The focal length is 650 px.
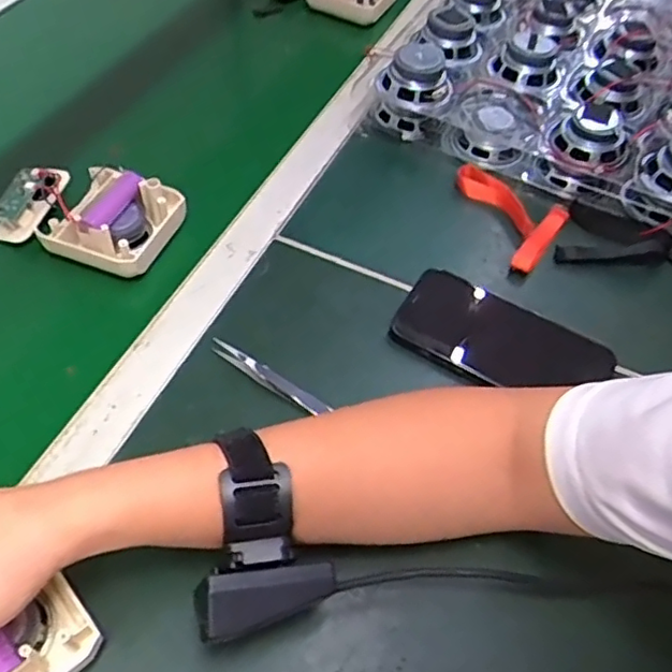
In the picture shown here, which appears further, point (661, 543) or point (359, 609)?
point (359, 609)

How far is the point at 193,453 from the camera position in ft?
1.094

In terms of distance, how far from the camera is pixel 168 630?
36.5 cm

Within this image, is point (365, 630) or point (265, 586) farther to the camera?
point (365, 630)

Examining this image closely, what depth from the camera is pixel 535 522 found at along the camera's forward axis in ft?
1.212

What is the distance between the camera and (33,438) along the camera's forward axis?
54.4 centimetres

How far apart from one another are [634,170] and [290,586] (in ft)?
1.516

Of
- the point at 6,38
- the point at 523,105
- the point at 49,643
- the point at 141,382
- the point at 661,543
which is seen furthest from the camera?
the point at 6,38

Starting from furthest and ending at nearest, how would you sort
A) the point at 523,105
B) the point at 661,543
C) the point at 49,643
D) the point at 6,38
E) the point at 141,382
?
the point at 6,38
the point at 523,105
the point at 141,382
the point at 49,643
the point at 661,543

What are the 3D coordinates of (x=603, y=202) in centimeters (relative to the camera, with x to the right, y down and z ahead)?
(23.8, -11.9, 57.9)

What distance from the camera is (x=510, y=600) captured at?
0.373 m

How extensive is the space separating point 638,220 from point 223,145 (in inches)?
15.69

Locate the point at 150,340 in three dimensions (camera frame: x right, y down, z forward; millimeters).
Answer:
(-137, 4, 484)

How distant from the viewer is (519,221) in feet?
1.920

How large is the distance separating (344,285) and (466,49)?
0.956 feet

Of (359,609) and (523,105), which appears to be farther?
(523,105)

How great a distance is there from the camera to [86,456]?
0.426 m

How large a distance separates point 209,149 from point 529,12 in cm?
37.8

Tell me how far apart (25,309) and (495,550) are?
40.6cm

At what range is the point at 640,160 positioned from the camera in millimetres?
583

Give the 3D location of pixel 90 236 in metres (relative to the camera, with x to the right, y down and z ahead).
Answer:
(-0.192, -0.078, 0.511)

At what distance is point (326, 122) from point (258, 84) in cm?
16.7

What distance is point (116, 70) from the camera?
0.680 meters
